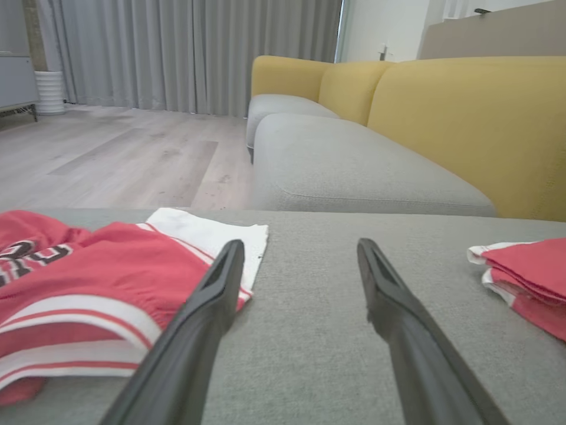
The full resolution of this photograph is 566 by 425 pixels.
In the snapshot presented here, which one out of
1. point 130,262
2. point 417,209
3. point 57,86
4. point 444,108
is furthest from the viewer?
point 57,86

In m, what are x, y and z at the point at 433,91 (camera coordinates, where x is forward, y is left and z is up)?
(1.032, -0.547, 0.443)

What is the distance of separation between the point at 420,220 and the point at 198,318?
407mm

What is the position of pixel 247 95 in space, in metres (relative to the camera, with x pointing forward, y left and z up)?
(3.471, 0.416, 1.369)

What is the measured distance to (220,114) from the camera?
3518mm

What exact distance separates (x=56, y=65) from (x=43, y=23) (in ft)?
1.255

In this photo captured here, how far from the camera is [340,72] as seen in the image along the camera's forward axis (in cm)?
209.8

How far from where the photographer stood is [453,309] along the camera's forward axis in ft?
0.769

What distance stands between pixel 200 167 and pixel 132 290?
1631 mm

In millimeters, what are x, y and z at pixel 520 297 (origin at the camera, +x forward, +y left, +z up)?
(233, -208, -74)

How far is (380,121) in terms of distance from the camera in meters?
1.445

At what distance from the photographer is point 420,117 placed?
1.094 metres

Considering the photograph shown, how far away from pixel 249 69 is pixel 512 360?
3.651m

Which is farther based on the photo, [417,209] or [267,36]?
[267,36]

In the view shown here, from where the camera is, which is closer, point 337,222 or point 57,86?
point 337,222

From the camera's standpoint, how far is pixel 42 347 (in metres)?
0.159

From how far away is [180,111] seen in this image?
3.460 m

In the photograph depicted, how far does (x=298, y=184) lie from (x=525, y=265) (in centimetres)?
43.8

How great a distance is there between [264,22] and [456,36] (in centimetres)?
240.5

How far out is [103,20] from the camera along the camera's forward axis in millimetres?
3027

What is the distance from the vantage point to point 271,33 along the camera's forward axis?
323.3cm

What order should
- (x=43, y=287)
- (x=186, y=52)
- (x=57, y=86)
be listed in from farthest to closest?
(x=186, y=52), (x=57, y=86), (x=43, y=287)

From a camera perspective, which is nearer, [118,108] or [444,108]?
[444,108]
